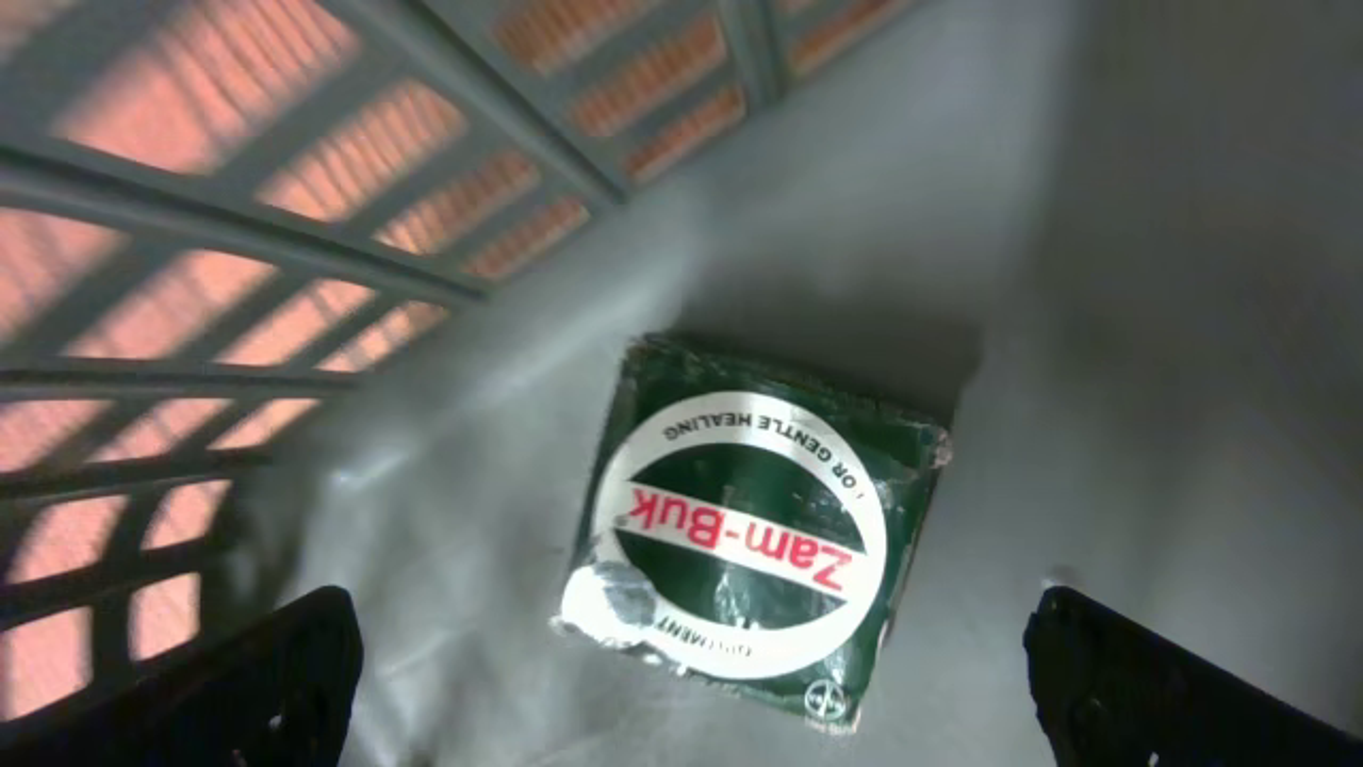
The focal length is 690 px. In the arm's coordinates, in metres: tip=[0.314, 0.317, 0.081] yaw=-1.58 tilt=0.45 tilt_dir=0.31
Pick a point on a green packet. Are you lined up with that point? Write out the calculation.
Green packet: pixel (763, 478)
Going straight down, the gripper lands at: (712, 549)
Offset right in the image ≈ 0.010 m
Offset up in the image ≈ 0.014 m
Image right, in the arm's axes = (cos(yaw), sin(yaw)) = (cos(-1.58), sin(-1.58)) = (-0.009, -1.000)
Image up, in the arm's axes = (-sin(yaw), cos(yaw)) = (1.000, -0.009)
Move = offset right * image right + offset up * image up = 0.010 * (-0.009, -1.000) + 0.014 * (1.000, -0.009) = (0.014, -0.010) m
Target = tip + move = (0.314, 0.317) + (0.014, -0.010) = (0.328, 0.307) m
Distance to move = sqrt(0.014^2 + (-0.010)^2) = 0.017 m
Lined up (within 0.02 m)? 0.017 < 0.02, so yes
